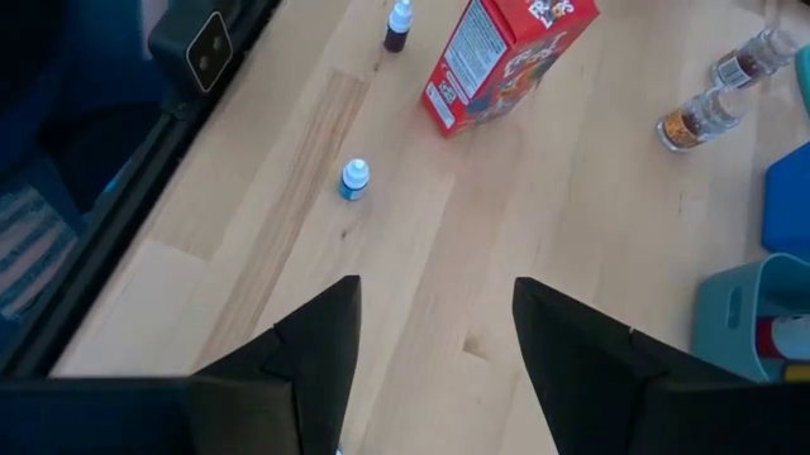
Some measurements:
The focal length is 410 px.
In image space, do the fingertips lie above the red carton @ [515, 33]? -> nope
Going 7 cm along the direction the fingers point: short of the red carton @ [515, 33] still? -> yep
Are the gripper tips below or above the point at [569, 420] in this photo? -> above
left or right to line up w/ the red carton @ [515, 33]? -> right
